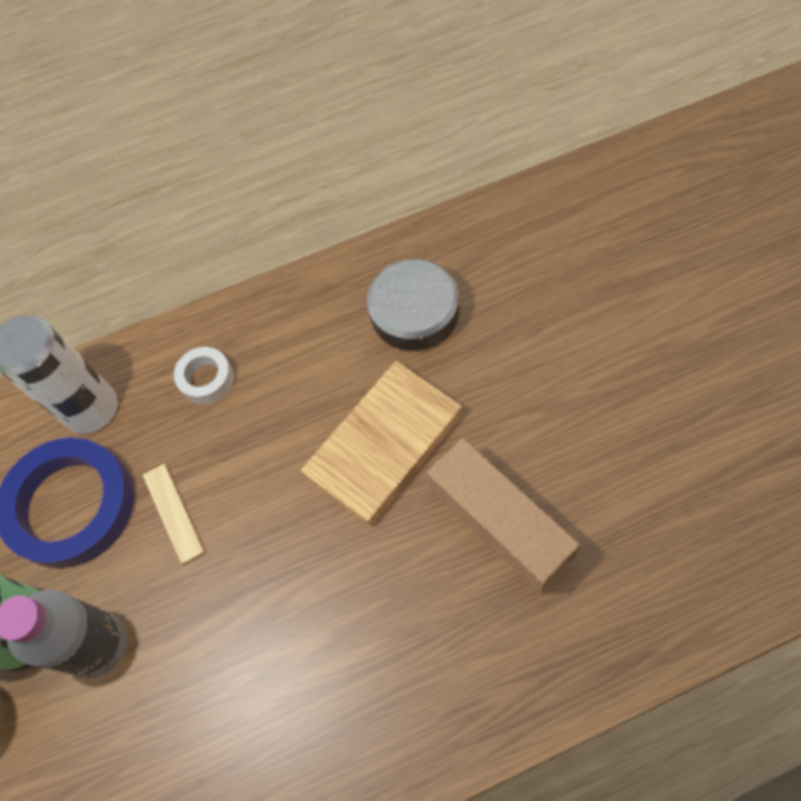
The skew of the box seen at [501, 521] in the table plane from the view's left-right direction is 46°.
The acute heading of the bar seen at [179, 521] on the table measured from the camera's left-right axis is 62°.
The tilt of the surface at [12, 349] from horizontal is 0°.
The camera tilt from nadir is 25°.
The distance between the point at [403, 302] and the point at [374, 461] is 150 mm.
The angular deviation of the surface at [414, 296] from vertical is 90°.
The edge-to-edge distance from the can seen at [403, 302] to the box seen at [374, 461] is 18 mm.
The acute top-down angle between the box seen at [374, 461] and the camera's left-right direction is 51°.
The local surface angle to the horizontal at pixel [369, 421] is 0°.
